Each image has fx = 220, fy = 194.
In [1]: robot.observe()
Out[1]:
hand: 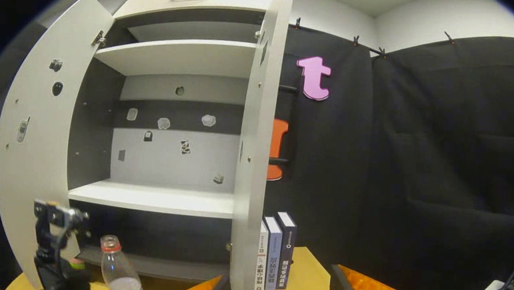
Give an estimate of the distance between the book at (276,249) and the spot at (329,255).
about 713 mm
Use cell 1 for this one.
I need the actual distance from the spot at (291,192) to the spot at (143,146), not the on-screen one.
about 772 mm
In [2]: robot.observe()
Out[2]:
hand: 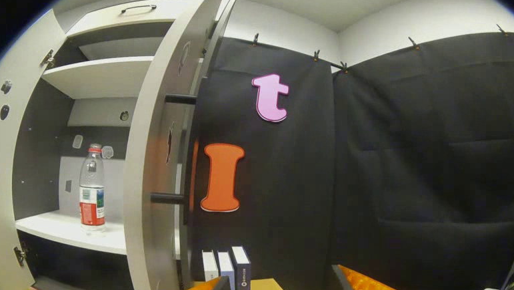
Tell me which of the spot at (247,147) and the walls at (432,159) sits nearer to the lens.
the walls at (432,159)
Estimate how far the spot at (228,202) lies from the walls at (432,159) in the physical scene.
about 943 mm
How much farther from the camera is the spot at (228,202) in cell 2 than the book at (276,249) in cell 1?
321 mm
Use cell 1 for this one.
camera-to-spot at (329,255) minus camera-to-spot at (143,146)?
about 333 mm
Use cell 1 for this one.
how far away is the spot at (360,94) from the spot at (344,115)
about 212 mm
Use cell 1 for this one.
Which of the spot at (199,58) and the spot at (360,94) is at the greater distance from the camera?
the spot at (360,94)
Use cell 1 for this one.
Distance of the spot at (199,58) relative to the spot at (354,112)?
about 925 mm
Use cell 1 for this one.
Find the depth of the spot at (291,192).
about 1088 mm
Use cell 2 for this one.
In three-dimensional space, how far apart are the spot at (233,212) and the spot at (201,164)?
about 293 mm
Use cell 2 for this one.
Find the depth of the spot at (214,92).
about 1031 mm
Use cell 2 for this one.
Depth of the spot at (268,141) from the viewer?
about 1078 mm
